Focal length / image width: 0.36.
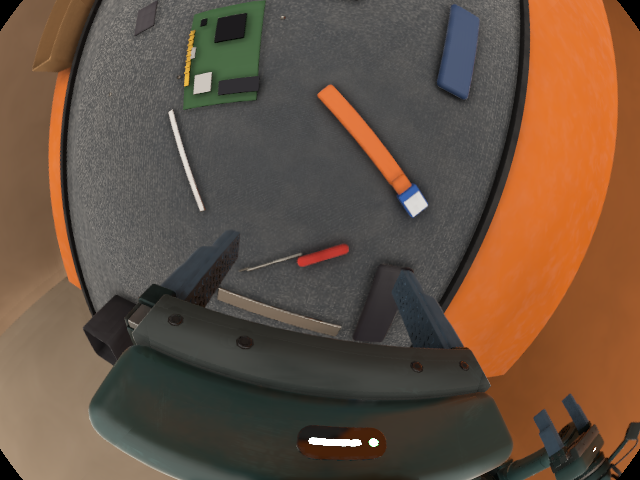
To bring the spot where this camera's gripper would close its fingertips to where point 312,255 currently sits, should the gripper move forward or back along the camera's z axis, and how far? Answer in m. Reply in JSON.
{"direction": "forward", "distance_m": 0.165}

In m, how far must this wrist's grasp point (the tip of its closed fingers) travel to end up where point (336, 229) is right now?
0.165

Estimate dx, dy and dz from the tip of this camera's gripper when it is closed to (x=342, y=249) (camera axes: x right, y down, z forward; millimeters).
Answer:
(30, -3, 158)

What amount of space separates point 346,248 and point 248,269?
0.149 meters

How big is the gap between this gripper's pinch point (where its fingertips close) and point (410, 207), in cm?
18.4

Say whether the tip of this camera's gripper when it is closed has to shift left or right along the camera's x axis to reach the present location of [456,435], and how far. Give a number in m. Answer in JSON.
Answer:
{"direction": "right", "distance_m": 0.034}

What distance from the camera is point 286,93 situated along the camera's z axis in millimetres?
243

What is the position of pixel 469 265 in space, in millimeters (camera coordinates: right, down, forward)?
(242, 41, 318)

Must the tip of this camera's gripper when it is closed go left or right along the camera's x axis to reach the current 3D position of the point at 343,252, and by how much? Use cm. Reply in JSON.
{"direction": "right", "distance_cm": 3.2}

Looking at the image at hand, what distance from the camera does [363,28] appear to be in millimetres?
203

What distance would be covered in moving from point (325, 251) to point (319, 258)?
1.3 cm

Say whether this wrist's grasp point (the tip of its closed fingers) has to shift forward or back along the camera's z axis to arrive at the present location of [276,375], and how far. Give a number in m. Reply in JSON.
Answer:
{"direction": "back", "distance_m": 0.104}

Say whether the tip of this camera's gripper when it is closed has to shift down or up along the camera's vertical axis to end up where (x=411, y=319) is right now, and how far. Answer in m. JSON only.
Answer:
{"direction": "down", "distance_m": 0.030}

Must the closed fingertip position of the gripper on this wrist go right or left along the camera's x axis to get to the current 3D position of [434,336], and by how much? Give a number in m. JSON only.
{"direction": "right", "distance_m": 0.055}

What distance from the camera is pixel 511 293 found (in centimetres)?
38.4

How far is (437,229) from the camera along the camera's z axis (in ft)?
1.017

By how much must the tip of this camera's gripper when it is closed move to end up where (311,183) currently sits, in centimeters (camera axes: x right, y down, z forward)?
(-1.1, -8.9, 13.7)

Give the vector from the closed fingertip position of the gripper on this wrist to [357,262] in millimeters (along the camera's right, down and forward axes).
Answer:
(54, 17, 180)

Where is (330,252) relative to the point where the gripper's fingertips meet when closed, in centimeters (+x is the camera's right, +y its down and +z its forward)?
(1.4, 0.1, 16.1)
